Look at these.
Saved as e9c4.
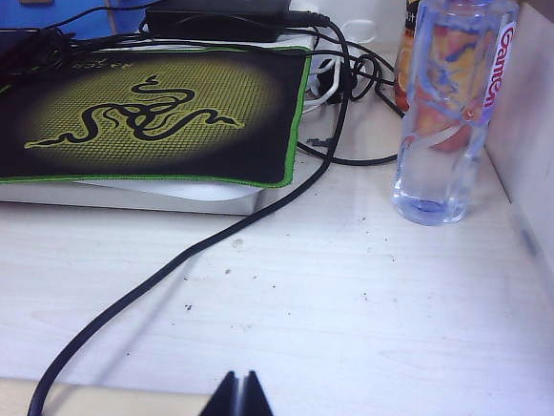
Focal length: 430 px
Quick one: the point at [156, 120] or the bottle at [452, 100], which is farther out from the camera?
the point at [156, 120]
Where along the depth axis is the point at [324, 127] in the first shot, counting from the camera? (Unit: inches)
18.3 inches
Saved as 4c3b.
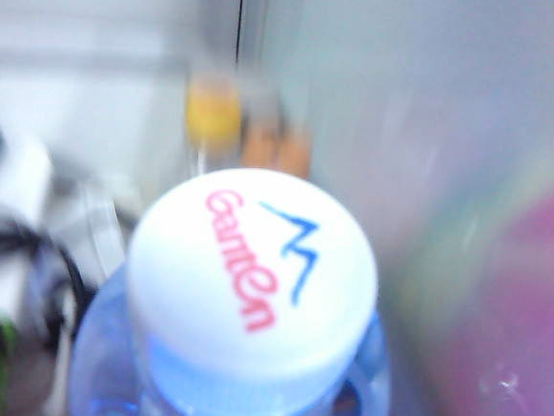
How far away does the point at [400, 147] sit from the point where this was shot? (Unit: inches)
7.7 inches
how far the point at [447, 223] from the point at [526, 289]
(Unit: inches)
1.6 inches
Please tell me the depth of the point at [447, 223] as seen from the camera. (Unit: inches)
6.6 inches
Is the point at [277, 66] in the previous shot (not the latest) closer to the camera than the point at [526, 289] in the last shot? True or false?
false
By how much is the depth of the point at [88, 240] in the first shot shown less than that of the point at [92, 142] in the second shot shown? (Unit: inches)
5.0 inches
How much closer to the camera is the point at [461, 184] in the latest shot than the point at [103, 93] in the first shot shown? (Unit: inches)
9.3 inches
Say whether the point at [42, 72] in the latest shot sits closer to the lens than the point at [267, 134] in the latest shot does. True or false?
false
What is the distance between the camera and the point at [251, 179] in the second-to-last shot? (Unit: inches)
10.8 inches
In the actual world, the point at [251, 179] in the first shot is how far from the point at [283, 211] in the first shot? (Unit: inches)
3.3 inches
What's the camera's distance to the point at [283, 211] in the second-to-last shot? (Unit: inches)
14.0 inches
